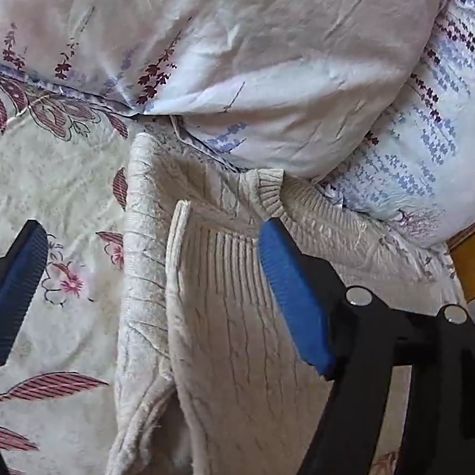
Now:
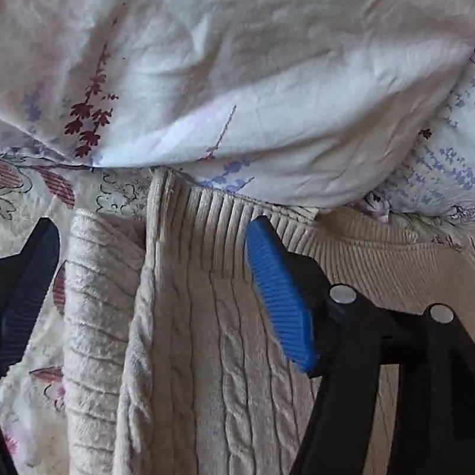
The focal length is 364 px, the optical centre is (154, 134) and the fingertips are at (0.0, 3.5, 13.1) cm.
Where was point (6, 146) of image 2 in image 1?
[86, 91]
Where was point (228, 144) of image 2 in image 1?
[236, 105]
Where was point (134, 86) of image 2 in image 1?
[188, 61]
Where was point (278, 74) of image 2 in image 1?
[270, 67]
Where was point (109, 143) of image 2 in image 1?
[161, 97]
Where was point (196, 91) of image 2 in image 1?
[223, 70]
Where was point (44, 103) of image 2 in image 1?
[134, 59]
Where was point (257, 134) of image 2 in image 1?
[254, 100]
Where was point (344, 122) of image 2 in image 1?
[308, 101]
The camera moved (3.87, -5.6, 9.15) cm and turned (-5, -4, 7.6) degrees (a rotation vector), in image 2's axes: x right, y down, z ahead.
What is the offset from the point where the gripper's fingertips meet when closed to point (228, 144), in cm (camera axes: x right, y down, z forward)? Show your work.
In image 1: (236, 105)
Lens distortion: small
Without the rotation = (236, 105) rotated by (5, 4, -7.6) degrees = (257, 59)
Shift in y = 59 - 144 = -85 px
Pixels from centre = 59 - 134 = -75 px
Depth = (focal length * move down - pixels from centre * move ahead) / shift = (364 * (-5.6) - (-75) * 9.15) / (-85) = (-2038.4 - (-686.25)) / (-85) = -1352.15 / (-85) = 15.9 cm
Right of the camera = (x - centre x) * depth / focal length = (228 - 154) * 15.9 / 364 = 3.2 cm
Down from the camera = (y - centre y) * depth / focal length = (144 - 134) * 15.9 / 364 = 0.4 cm
Offset = (right, down, depth) - fingertips = (3.2, 0.4, 15.9) - (0.0, 3.5, 13.1) = (3.2, -3.1, 2.8) cm
Between the fingers? no
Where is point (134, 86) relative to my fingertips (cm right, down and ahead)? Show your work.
In image 1: (188, 61)
Lens distortion: small
Without the rotation = (188, 61) rotated by (5, 4, -7.6) degrees = (202, 21)
Shift in x = 202 - 134 = 68 px
Pixels from centre = 202 - 154 = 48 px
Depth = (focal length * move right - pixels from centre * move ahead) / shift = (364 * 3.87 - 48 * 9.15) / 68 = (1408.68 - 439.2) / 68 = 969.48 / 68 = 14.3 cm
Right of the camera = (x - centre x) * depth / focal length = (134 - 154) * 14.3 / 364 = -0.8 cm
Down from the camera = (y - centre y) * depth / focal length = (86 - 134) * 14.3 / 364 = -1.9 cm
Offset = (right, down, depth) - fingertips = (-0.8, -1.9, 14.3) - (0.0, 3.5, 13.1) = (-0.8, -5.4, 1.2) cm
Between the fingers? no
